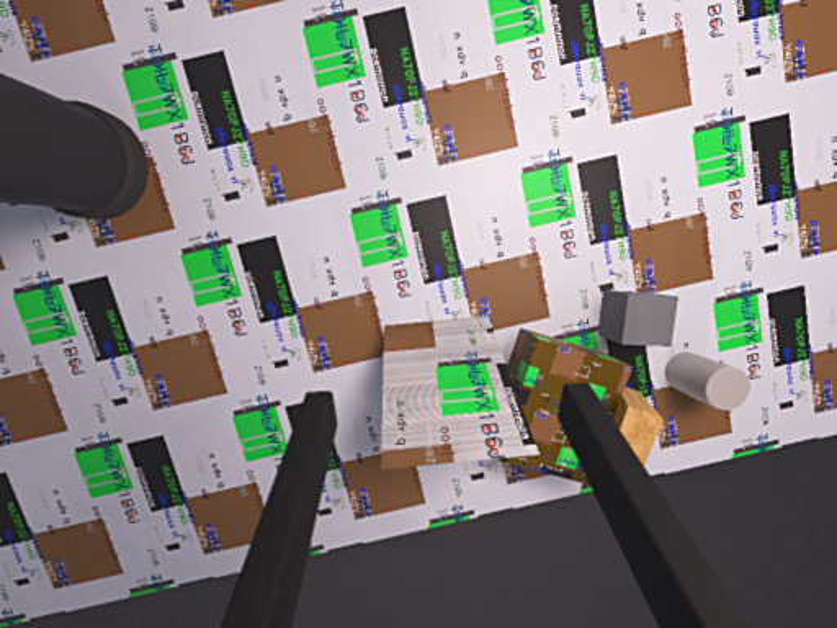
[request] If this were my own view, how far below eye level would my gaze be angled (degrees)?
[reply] 82
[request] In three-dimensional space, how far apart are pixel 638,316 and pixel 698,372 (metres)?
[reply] 0.075
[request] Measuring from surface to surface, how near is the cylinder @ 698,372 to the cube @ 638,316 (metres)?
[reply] 0.036
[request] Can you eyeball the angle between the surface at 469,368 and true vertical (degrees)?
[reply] 26
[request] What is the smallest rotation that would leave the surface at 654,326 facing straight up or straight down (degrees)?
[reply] 0
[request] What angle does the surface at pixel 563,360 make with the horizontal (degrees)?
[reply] 0
